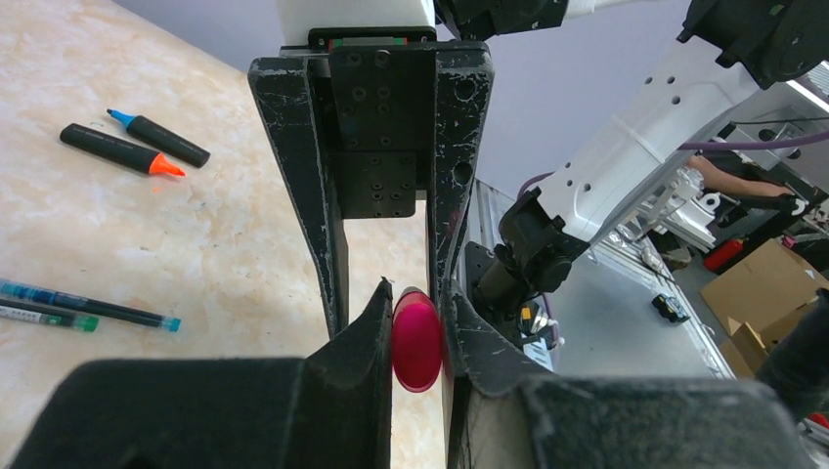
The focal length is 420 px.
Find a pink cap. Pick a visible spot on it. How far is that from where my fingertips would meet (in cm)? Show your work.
Where the fingertips would meet: pixel (421, 289), depth ≈ 14.9 cm
Pink cap: pixel (415, 329), depth ≈ 12.2 cm
Forward = object depth − fingertip depth = 12.2 − 14.9 = -2.7 cm
Right of the fingertips ≈ -0.2 cm
Down from the fingertips ≈ 0.8 cm
Distance = √(forward² + right² + down²) = √((-2.7)² + (-0.2)² + 0.8²) = 2.8 cm
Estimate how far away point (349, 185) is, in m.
0.20
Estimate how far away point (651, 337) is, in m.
0.70
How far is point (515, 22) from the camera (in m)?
0.23
